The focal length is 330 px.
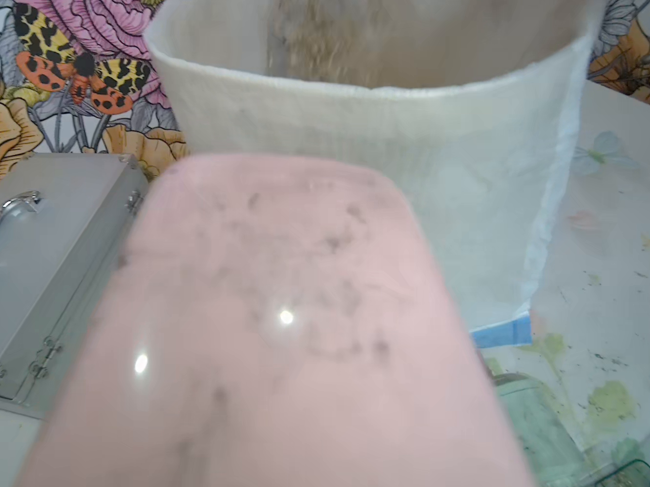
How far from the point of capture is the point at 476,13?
0.297 meters

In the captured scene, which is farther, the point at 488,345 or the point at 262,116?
the point at 488,345

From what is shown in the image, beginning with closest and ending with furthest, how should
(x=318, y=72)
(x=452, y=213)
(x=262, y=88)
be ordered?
(x=262, y=88)
(x=452, y=213)
(x=318, y=72)

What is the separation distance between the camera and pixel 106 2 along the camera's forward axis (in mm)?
352

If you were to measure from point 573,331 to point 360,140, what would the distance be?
0.377m

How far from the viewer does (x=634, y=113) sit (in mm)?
640

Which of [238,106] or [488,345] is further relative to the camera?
[488,345]

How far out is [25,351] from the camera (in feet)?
0.748

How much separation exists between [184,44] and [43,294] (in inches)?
8.91

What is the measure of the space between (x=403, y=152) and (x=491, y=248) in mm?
91

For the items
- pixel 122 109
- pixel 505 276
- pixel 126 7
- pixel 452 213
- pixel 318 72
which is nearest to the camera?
pixel 452 213

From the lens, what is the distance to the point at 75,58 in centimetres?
36.7

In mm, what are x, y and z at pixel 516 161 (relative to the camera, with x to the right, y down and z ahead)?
(83, -34, 166)

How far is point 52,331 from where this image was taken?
25.4 cm

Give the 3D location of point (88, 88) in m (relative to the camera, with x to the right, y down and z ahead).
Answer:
(-0.320, -0.198, 0.393)

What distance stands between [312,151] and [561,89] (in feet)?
0.331

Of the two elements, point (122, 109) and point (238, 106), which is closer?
point (238, 106)

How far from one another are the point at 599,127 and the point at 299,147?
25.53 inches

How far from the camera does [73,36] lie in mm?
352

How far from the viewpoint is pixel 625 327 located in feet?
1.357

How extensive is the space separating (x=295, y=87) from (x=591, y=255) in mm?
470

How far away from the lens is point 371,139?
0.150m

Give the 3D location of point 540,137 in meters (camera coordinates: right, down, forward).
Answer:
(0.090, -0.043, 0.162)
